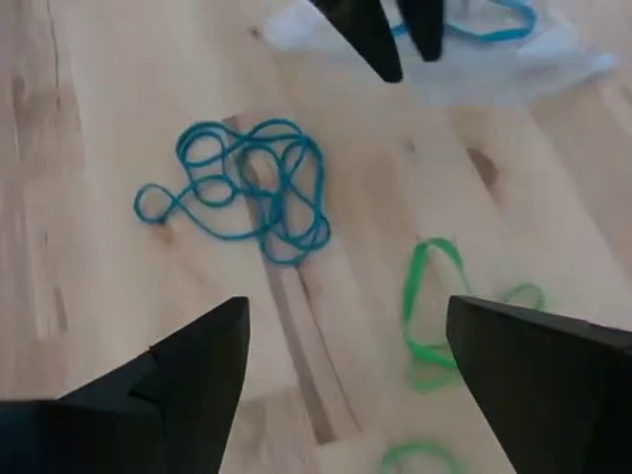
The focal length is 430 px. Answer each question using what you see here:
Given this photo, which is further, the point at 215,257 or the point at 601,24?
the point at 601,24

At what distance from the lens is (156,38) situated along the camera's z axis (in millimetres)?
291

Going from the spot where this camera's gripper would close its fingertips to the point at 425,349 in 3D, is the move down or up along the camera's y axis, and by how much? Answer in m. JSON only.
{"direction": "down", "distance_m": 0.038}

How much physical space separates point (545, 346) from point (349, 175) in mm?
181

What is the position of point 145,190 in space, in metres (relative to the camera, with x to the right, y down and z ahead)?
(-0.104, -0.028, 0.256)

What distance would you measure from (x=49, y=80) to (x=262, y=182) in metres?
0.17

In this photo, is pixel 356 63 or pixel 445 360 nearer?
pixel 445 360

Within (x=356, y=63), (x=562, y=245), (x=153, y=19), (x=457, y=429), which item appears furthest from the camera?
(x=153, y=19)

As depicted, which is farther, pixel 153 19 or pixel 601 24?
pixel 153 19

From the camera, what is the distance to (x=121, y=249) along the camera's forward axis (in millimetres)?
245

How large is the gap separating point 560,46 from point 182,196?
0.25 metres

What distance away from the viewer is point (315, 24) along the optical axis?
0.28 meters

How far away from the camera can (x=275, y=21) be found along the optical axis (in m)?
0.29

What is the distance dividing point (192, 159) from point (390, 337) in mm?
156

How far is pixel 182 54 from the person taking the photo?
28.5 cm

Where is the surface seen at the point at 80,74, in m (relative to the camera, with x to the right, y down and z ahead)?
(-0.161, -0.111, 0.287)

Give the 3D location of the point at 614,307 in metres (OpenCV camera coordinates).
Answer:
(0.149, 0.035, 0.214)

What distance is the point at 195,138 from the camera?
263 mm

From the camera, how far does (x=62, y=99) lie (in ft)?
0.93

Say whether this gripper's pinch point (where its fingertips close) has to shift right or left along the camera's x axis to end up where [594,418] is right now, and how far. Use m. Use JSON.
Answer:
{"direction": "right", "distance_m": 0.032}

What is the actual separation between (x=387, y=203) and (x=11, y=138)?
0.25 m

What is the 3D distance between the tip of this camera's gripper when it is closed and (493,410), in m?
0.04

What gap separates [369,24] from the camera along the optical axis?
0.17 metres

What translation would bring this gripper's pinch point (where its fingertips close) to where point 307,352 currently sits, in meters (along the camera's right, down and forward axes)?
(-0.013, 0.040, 0.110)

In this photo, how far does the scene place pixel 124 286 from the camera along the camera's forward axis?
9.38 inches

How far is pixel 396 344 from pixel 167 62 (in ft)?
0.76

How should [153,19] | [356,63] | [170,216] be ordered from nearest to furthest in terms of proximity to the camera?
[170,216] → [356,63] → [153,19]
